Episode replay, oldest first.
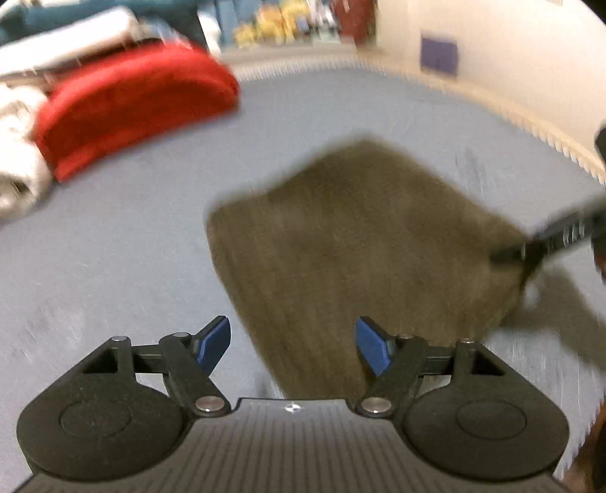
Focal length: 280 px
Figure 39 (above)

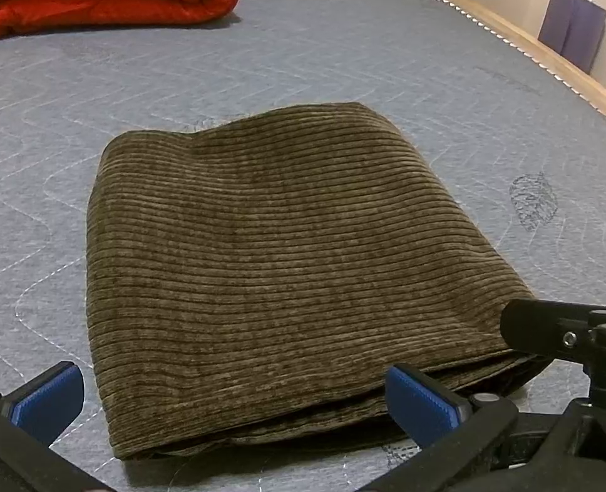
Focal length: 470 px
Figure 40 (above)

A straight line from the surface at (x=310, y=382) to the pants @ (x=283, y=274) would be 8 cm long.
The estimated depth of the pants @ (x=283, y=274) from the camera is 29 cm.
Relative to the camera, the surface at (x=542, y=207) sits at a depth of 54 cm.
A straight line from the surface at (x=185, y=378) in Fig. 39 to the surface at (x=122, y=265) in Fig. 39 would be 32 cm long.
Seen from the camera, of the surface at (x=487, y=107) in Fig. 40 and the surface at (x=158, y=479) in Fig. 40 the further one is the surface at (x=487, y=107) in Fig. 40.
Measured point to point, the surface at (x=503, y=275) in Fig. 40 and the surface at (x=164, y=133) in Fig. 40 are 28 cm apart.
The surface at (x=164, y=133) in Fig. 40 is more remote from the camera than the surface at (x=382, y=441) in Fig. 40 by 8 cm.
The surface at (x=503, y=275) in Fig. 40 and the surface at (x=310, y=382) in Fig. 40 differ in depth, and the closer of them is the surface at (x=310, y=382) in Fig. 40.
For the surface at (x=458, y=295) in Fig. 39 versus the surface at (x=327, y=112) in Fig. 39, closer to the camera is the surface at (x=458, y=295) in Fig. 39.
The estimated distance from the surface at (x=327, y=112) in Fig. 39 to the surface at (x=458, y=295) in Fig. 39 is 64 cm.
